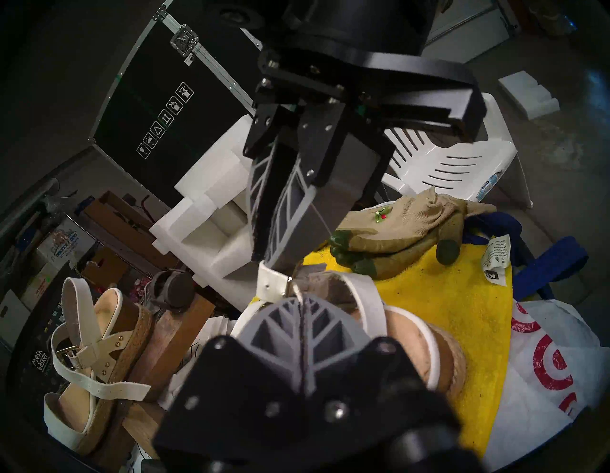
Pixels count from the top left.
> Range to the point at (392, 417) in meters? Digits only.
0.048
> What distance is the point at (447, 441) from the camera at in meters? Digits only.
0.039
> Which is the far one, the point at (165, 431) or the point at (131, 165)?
point at (131, 165)
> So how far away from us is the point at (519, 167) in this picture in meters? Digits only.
0.794
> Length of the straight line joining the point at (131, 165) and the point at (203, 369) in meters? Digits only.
1.531
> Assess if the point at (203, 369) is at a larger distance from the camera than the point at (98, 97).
No
